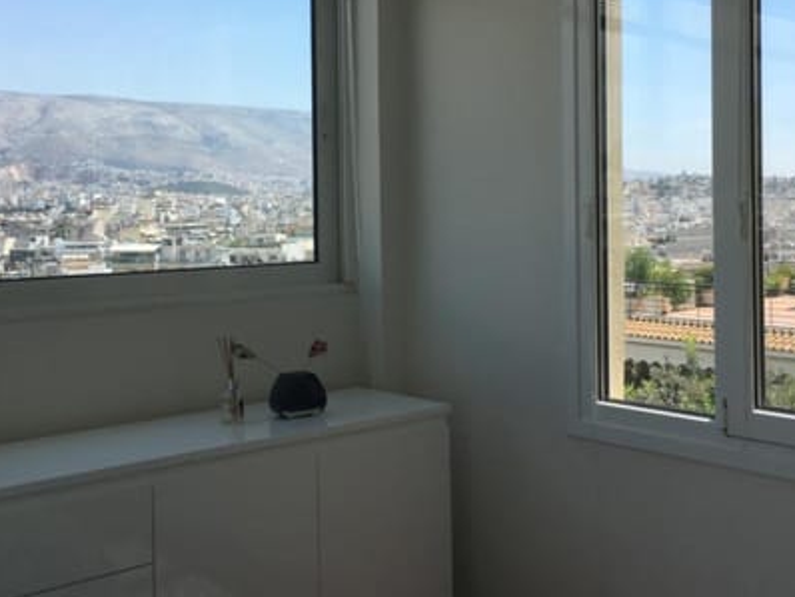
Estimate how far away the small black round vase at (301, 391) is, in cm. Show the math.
Edges: (268, 394), (327, 394)
Real size ≈ 16.6 cm
Size in pixels = 327 - 268 = 59 px
Focal length ≈ 1110 px
Depth = focal length * real size / size in pixels = 1110 * 16.6 / 59 = 312.3 cm
